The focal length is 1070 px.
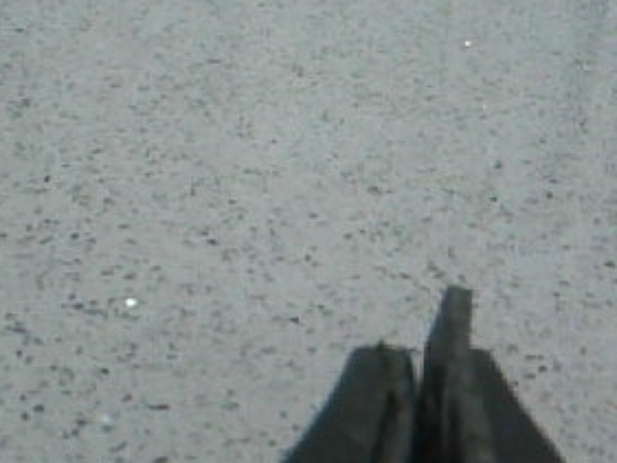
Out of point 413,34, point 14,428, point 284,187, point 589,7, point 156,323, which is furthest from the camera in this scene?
point 589,7

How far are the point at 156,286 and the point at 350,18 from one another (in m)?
0.192

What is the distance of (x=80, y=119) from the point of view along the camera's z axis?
0.328 m

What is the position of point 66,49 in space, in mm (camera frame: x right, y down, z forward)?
(-81, -62, 375)

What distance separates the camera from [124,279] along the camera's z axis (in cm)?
25.7

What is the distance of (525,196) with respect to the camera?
0.299 metres

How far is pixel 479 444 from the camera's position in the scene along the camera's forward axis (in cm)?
9.3

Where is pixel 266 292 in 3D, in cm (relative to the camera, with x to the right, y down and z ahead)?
(-1.0, 1.4, 25.5)

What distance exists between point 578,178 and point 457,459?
0.228 m

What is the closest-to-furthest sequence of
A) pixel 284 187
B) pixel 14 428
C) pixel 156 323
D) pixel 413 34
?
pixel 14 428, pixel 156 323, pixel 284 187, pixel 413 34

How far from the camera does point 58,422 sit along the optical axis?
21.6 cm

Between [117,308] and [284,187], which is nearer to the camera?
[117,308]

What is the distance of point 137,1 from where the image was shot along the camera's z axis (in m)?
0.418

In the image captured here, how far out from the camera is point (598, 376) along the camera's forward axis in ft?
0.757

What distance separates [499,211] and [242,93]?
0.102m

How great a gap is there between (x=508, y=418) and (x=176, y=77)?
0.275 metres

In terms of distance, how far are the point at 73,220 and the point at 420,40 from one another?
0.557 feet

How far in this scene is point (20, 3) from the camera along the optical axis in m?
0.409

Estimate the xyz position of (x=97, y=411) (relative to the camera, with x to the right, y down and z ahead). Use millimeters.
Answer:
(-41, 35, 219)

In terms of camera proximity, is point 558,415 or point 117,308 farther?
point 117,308

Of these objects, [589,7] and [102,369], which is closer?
[102,369]

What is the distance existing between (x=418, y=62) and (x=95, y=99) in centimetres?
11.4

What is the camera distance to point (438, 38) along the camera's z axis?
401mm
